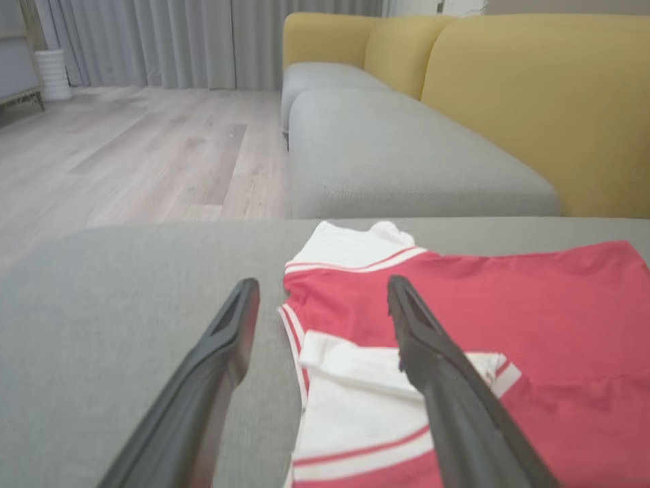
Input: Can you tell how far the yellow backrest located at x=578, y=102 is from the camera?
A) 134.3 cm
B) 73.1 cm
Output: B)
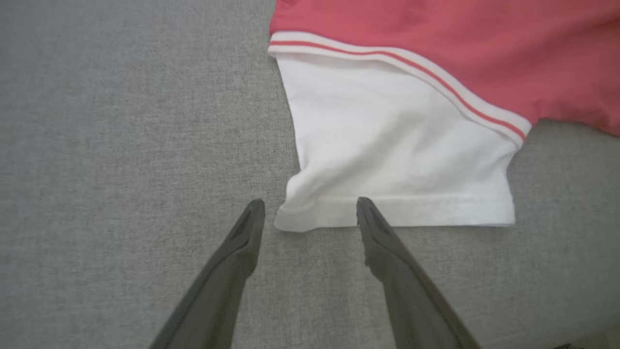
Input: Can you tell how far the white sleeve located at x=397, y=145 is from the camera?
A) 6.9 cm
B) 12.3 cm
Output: B)
